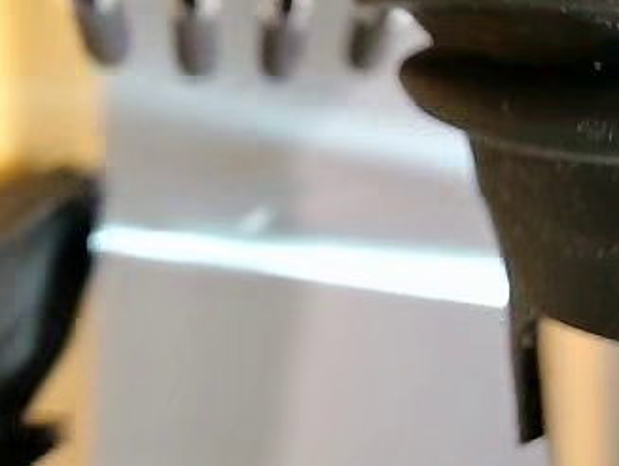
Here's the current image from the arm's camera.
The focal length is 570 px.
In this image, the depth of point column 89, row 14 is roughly 14.0 centimeters.
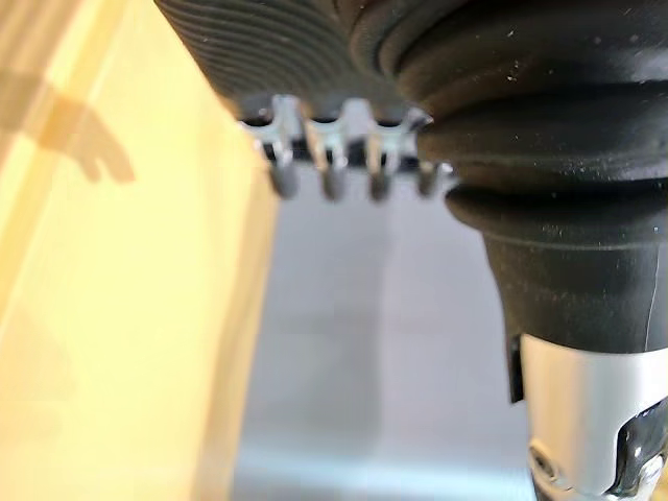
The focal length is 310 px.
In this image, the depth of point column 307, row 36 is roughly 7.0 centimeters.
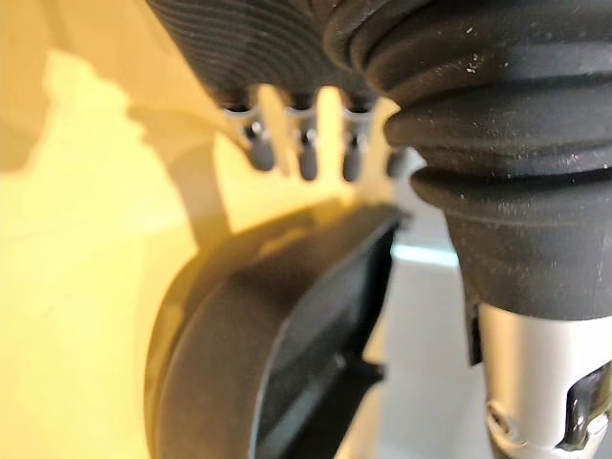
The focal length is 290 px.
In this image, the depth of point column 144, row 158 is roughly 12.2 centimeters.
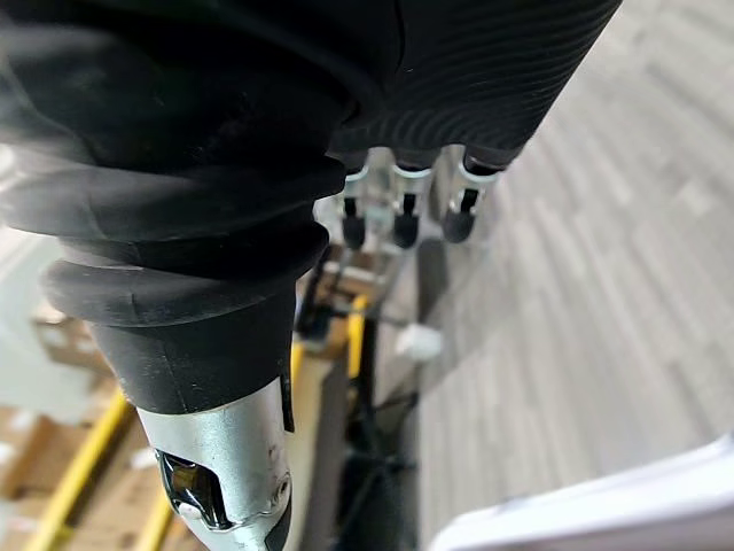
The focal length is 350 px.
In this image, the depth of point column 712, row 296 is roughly 59.6 centimeters.
